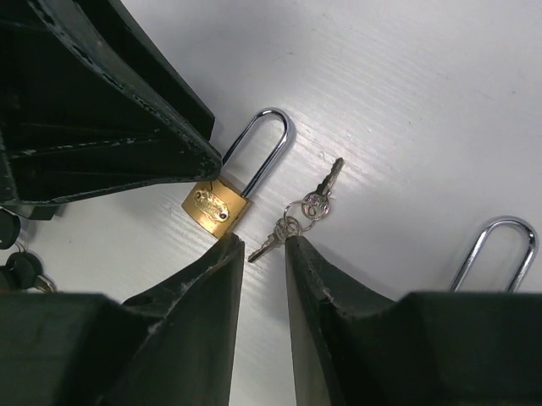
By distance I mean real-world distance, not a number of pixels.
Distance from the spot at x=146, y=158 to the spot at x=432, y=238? They're about 0.138 m apart.
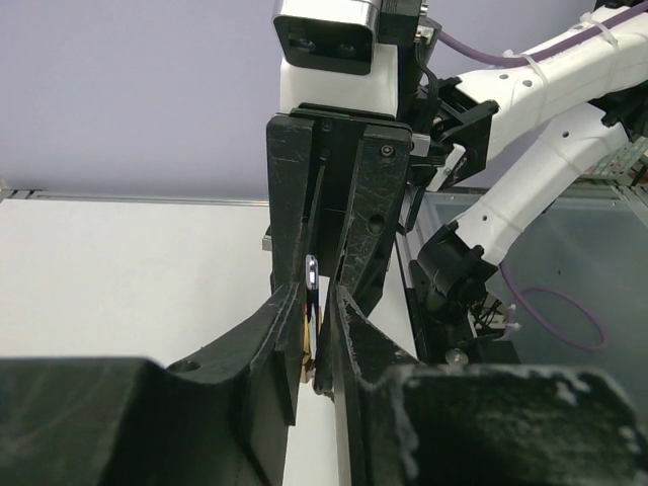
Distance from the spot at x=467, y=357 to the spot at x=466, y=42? They're about 0.476 m apart.
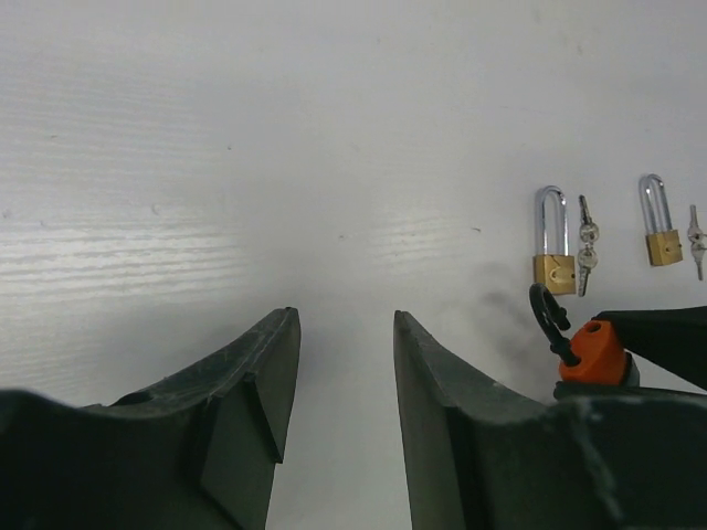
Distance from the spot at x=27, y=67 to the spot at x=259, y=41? They're about 0.099 m apart.
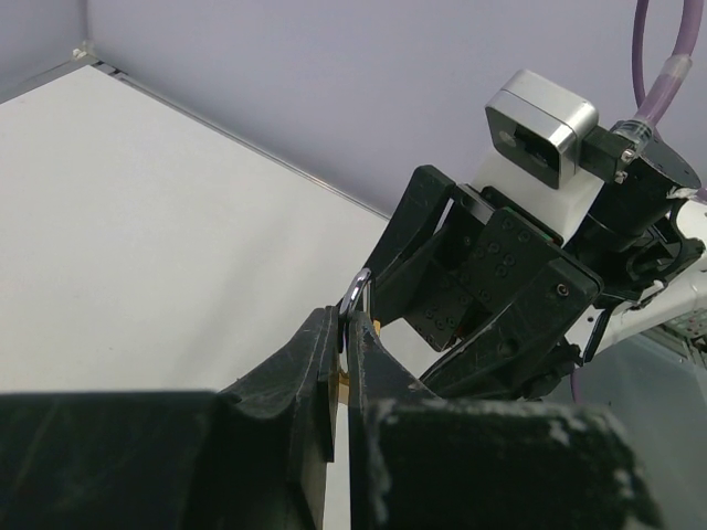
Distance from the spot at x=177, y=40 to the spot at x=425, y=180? They're about 0.646 m apart.
